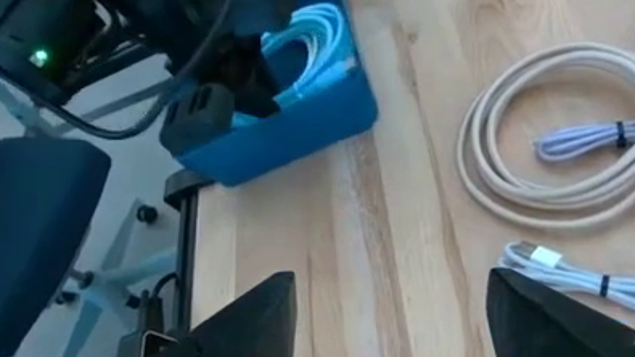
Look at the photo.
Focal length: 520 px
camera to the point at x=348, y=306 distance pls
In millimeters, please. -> 384 mm
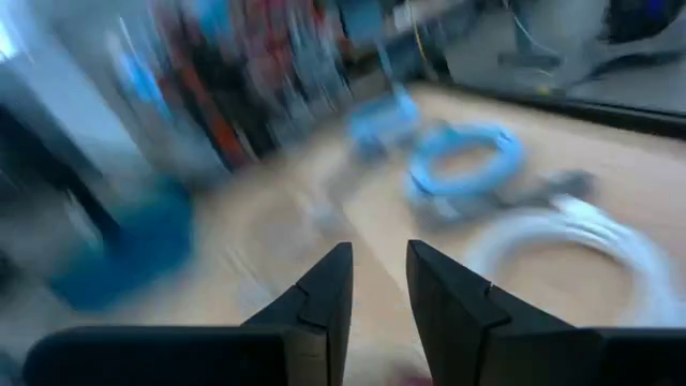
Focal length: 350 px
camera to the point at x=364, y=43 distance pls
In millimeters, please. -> 2331 mm
